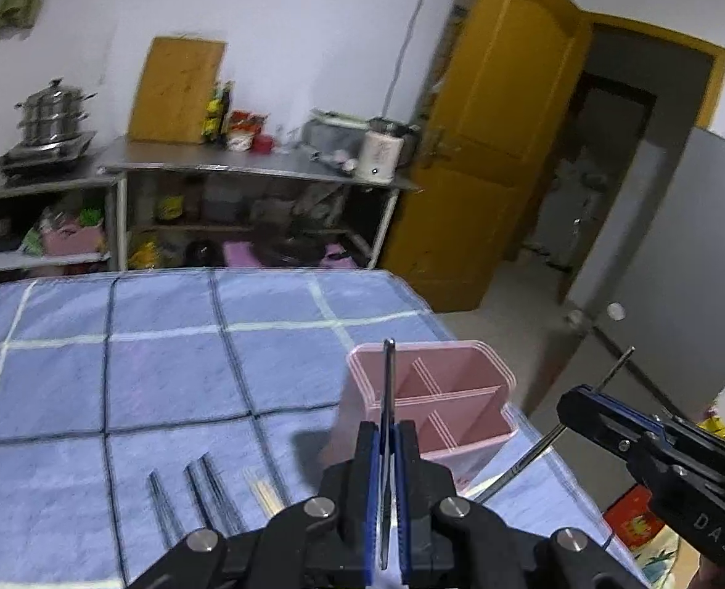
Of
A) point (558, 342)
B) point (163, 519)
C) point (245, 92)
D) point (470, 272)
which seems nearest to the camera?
point (163, 519)

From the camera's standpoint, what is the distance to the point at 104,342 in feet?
1.305

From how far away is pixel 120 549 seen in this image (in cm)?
21.2

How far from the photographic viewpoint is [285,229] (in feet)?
5.126

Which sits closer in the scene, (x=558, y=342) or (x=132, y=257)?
(x=132, y=257)

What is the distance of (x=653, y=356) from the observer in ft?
2.908

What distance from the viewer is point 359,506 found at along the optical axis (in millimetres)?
76

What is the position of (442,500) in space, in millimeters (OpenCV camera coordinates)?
(18, 46, 75)

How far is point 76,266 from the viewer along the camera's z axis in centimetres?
102.5

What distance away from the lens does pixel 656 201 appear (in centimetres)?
215.0

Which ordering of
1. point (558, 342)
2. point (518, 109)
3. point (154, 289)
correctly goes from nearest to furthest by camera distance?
1. point (154, 289)
2. point (518, 109)
3. point (558, 342)

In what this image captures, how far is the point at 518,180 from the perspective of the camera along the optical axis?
184.0 centimetres

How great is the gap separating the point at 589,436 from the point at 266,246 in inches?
56.86

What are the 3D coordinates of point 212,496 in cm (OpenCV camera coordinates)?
(-13.9, 17.8, 28.7)

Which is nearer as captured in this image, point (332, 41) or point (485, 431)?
point (485, 431)

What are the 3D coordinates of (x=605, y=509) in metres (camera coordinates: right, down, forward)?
(0.892, 0.772, 1.014)

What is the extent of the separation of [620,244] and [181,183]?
2.949m

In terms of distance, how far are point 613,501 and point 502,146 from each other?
1.623 meters

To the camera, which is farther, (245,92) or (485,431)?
(245,92)

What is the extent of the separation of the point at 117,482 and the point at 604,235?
3253 mm

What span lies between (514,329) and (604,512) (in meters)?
1.365

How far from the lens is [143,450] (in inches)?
11.86

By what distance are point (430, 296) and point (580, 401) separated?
189.4 cm
